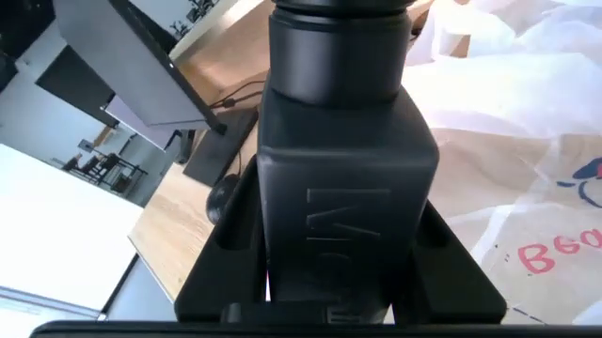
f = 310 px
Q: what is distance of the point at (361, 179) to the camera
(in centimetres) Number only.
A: 6.1
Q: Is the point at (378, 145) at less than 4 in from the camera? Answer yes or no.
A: Yes.
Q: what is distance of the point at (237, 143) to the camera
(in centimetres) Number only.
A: 63.8
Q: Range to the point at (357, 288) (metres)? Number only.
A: 0.084
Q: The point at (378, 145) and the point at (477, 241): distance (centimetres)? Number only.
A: 19.2
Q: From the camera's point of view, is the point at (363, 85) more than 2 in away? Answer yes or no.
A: Yes.
